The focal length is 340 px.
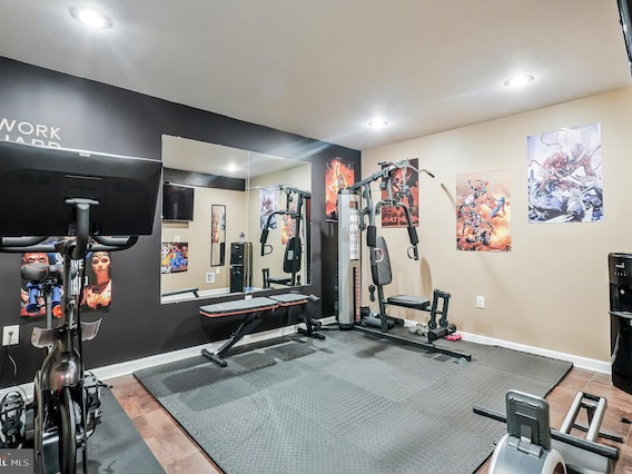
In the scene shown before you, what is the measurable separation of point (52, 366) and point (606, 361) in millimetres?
3903

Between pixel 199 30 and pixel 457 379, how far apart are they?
311 cm

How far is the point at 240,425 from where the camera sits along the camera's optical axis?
80.0 inches

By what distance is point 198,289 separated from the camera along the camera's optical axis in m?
3.32

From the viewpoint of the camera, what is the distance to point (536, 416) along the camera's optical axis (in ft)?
4.17

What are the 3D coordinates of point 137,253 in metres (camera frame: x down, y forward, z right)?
(0.14, 2.92, -1.55)

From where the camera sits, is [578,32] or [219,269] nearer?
[578,32]

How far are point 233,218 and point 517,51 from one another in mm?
2808

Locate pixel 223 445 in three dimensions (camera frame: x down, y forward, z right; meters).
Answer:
(1.13, 1.83, -0.50)

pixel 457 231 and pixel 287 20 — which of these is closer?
pixel 287 20

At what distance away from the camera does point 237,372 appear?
9.35 ft

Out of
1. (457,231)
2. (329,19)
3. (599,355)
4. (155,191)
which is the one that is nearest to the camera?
(155,191)

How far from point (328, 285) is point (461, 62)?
2.99 m

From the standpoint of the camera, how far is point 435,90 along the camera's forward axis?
9.63ft

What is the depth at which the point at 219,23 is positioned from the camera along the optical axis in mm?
2022

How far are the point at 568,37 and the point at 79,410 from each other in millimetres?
3347

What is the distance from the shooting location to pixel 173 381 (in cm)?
266

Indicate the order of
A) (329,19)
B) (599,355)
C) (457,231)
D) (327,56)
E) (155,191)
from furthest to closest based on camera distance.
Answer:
(457,231) > (599,355) > (327,56) > (329,19) > (155,191)

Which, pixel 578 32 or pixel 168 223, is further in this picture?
pixel 168 223

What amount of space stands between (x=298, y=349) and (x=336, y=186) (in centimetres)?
224

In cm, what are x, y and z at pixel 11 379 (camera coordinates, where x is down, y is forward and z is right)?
(100, 234, -212)

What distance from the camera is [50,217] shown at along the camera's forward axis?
1.16 meters

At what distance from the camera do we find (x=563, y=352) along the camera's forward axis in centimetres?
317
